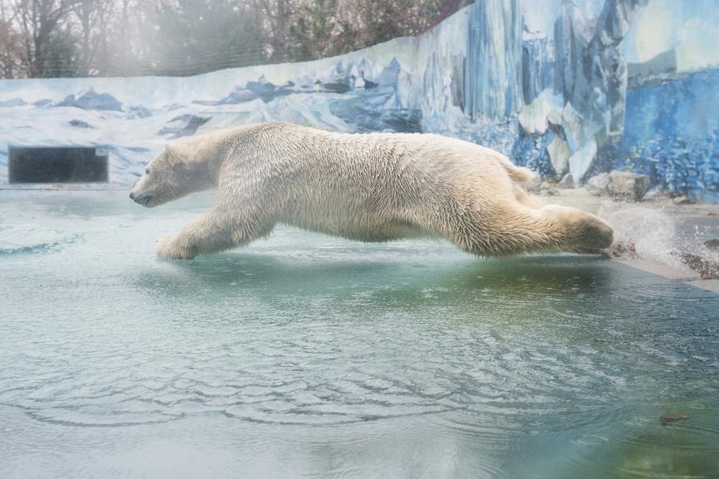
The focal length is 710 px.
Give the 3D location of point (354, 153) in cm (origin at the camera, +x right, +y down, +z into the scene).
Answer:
(-3, -46, 381)

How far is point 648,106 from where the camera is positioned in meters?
5.60

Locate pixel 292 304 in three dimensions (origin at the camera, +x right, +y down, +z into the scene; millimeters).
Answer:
(-270, 261, 2846)

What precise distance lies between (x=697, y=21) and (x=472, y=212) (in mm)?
2759

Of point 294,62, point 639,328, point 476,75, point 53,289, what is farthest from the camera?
point 294,62

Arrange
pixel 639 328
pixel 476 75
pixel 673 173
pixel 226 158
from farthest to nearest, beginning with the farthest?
1. pixel 476 75
2. pixel 673 173
3. pixel 226 158
4. pixel 639 328

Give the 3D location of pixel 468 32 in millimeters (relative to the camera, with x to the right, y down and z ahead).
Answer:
(1617, -3090, 10567)

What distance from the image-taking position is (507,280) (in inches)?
130

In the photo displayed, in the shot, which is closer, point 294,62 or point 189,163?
point 189,163

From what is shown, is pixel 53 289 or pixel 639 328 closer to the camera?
pixel 639 328

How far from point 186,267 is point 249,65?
38.3 feet

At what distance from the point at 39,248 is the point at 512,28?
6426 millimetres

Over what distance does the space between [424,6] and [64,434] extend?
12.9m

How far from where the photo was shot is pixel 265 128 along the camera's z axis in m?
4.20

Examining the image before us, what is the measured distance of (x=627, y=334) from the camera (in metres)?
2.25

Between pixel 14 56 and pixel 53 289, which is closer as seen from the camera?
pixel 53 289

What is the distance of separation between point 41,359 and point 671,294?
7.74 feet

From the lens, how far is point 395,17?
1373 cm

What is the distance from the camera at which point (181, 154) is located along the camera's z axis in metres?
4.50

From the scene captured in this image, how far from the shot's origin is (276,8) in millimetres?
14767

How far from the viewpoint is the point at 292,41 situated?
14.5 m

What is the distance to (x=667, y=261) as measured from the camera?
3682 millimetres

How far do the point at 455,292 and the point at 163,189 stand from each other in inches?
93.8
